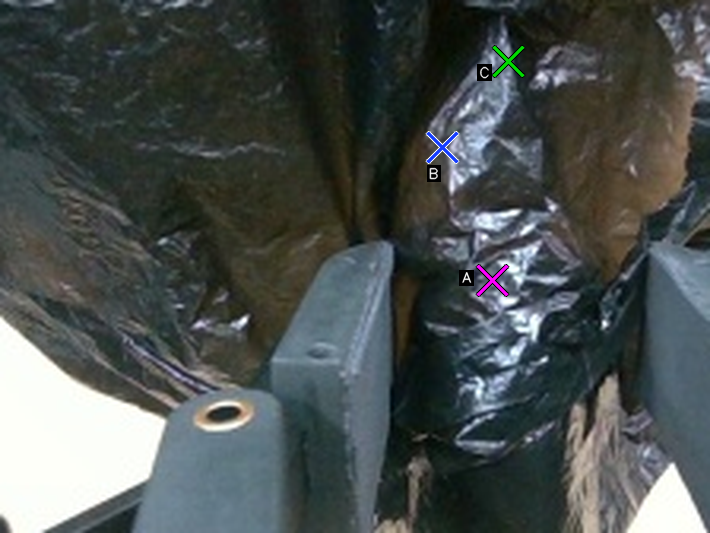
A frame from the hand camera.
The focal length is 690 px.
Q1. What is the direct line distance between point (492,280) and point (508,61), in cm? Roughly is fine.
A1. 3 cm

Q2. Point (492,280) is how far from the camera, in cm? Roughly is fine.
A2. 9 cm

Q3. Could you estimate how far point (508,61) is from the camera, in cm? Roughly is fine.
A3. 9 cm

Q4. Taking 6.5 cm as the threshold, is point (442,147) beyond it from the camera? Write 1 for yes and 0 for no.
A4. 1

